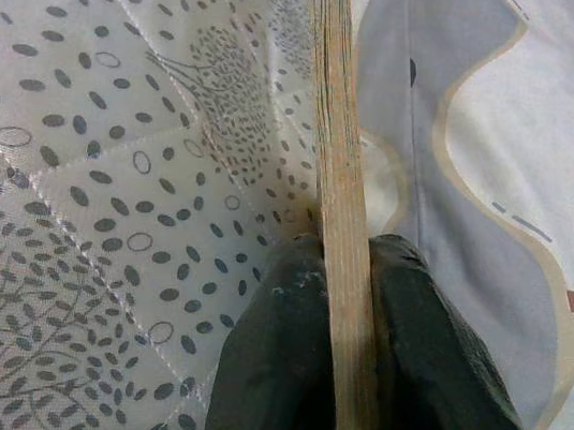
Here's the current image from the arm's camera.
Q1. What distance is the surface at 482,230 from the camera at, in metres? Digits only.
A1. 0.23

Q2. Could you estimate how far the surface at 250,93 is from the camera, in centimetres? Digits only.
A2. 27

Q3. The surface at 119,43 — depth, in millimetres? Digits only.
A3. 210

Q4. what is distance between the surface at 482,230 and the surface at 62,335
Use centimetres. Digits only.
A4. 20

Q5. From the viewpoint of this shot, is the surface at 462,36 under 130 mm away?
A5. no

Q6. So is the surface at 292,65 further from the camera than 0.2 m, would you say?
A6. yes

